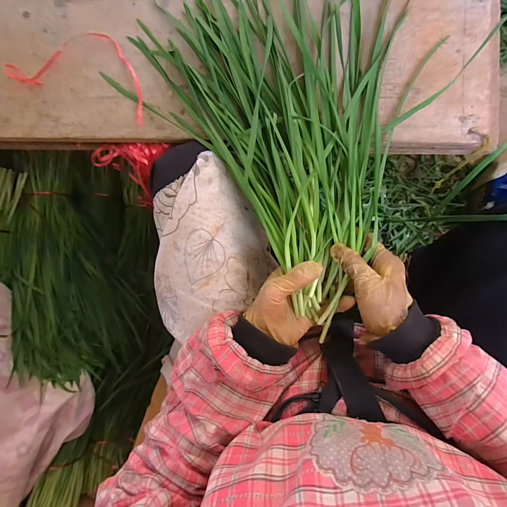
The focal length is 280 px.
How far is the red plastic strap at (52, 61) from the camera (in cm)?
39.2
